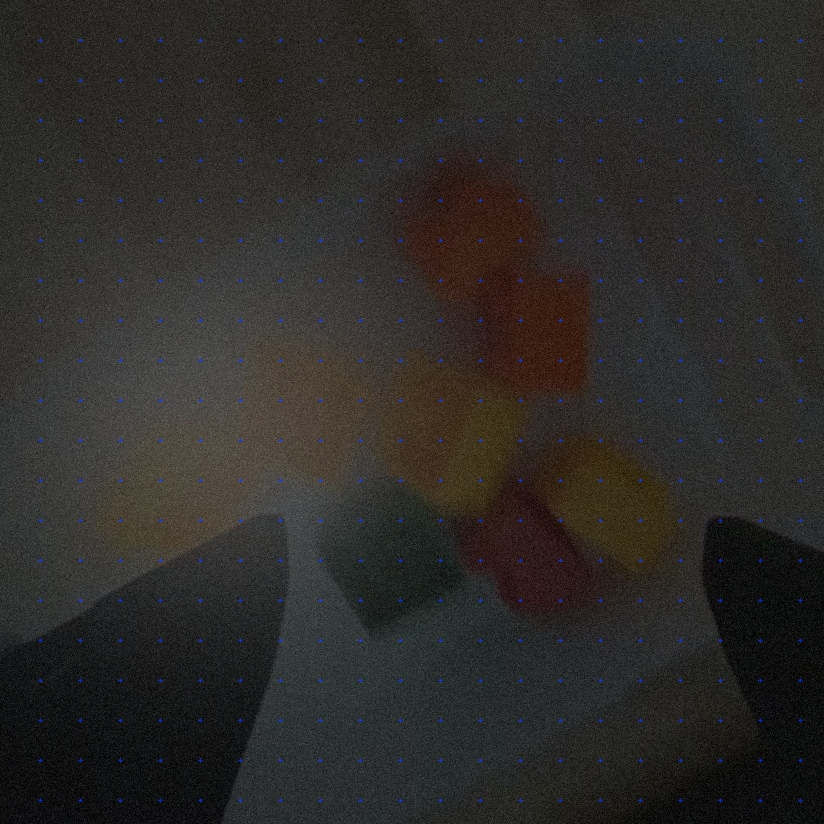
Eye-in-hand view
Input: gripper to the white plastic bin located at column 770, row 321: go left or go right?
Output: right
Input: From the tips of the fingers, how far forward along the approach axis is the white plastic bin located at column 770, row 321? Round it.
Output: 0.12 m
